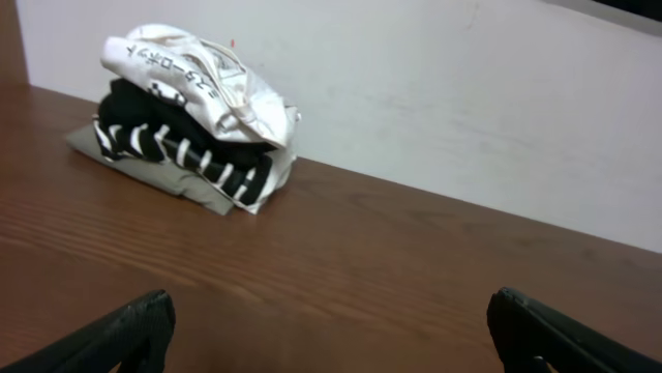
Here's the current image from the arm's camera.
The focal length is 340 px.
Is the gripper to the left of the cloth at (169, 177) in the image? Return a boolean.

false

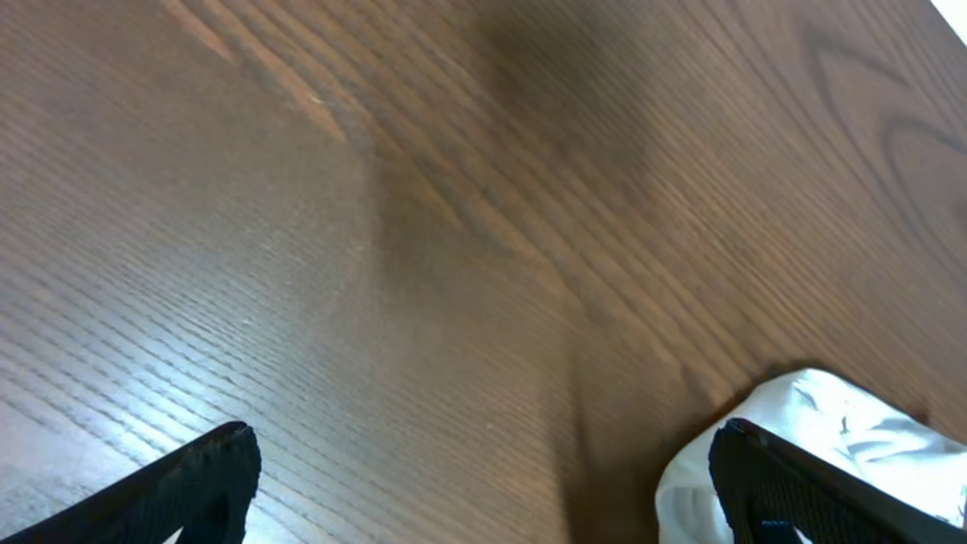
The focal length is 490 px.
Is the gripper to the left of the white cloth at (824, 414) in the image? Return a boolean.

true

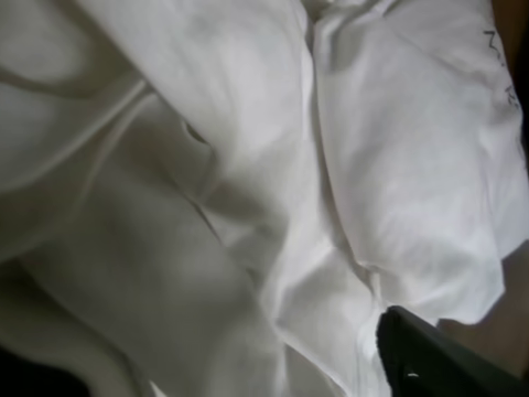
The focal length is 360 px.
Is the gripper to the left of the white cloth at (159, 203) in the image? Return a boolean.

false

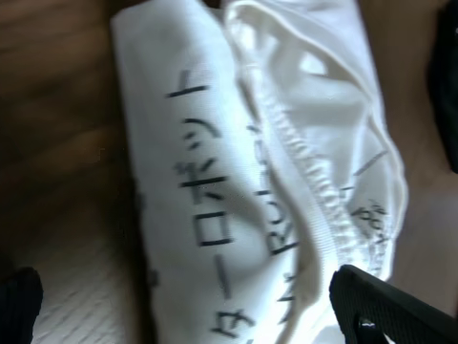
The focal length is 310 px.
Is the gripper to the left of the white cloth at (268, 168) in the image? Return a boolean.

true

